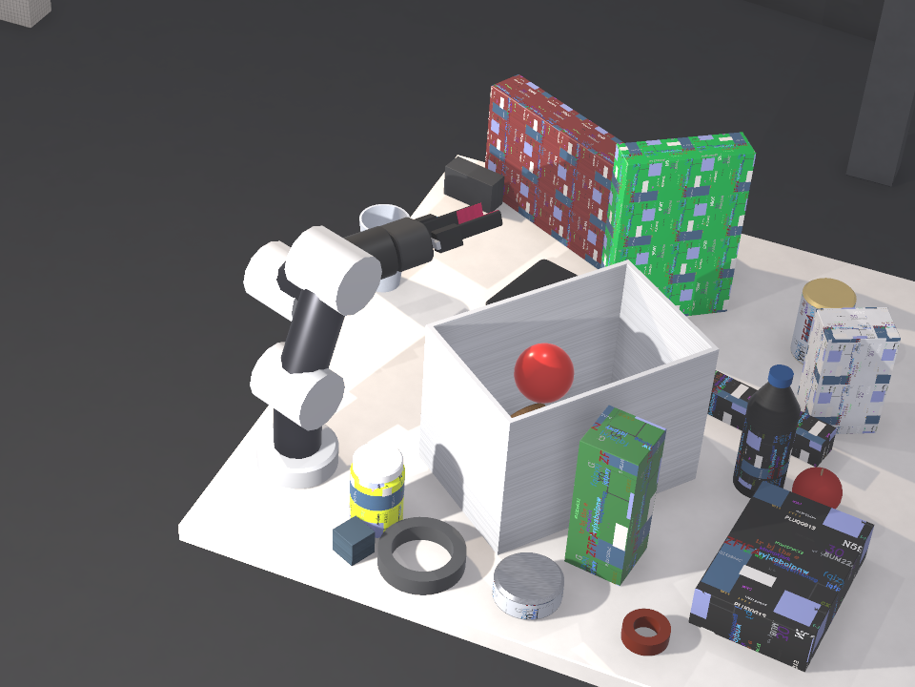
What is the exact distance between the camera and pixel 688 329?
7.713ft

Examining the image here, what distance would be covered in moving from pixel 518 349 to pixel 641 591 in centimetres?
35.2

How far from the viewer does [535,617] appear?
7.366 ft

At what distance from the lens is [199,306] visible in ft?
12.90

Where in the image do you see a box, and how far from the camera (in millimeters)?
(848, 367), 2458 millimeters

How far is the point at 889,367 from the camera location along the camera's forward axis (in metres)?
2.46

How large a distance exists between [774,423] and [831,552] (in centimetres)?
17.7

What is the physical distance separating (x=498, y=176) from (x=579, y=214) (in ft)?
0.54

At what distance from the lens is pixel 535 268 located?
9.076 ft

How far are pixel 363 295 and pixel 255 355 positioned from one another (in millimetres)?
1560

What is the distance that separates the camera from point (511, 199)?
2885 mm

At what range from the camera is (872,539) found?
2.39 meters

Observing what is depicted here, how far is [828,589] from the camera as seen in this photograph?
87.95 inches

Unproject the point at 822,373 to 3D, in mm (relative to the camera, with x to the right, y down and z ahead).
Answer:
(474, 39, 2460)

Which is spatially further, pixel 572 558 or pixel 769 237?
pixel 769 237

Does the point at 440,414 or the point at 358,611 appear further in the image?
the point at 358,611

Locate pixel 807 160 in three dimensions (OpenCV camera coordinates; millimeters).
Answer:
(828, -431, 4468)

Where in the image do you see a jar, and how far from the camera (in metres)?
(377,486), 2.281 metres
